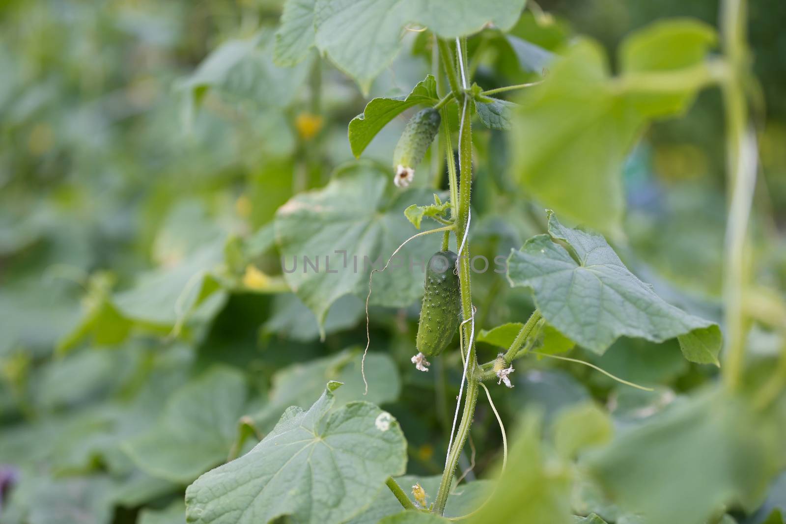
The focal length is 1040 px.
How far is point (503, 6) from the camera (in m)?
0.568
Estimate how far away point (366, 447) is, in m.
0.574
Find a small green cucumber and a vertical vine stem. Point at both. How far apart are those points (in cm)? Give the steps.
Small green cucumber: pixel (439, 305), depth ≈ 61.8 cm
Vertical vine stem: pixel (464, 277), depth ≈ 61.4 cm
Offset in the image plane ≈ 2.2 cm
Depth offset = 61.8 - 61.4 = 0.4 cm
Distance = √(offset in the image plane² + depth offset²) = √(2.2² + 0.4²) = 2.2 cm
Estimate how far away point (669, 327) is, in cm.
57.2
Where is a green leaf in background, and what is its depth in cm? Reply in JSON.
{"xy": [598, 119], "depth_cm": 48.1}
